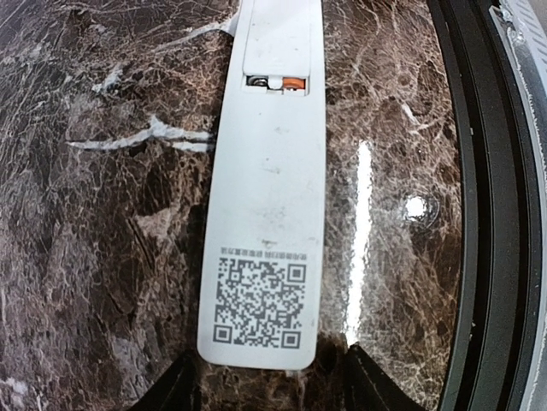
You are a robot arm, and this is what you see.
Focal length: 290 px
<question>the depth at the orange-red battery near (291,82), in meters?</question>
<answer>0.095 meters</answer>
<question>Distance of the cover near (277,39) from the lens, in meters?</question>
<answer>0.099 meters</answer>
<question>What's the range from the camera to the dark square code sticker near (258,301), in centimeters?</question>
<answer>8.0 centimeters</answer>
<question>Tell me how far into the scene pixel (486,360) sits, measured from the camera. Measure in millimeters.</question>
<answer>93 millimeters</answer>
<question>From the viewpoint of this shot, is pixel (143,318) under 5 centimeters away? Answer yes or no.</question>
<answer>no</answer>
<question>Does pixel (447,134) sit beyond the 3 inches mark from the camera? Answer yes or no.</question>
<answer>yes</answer>
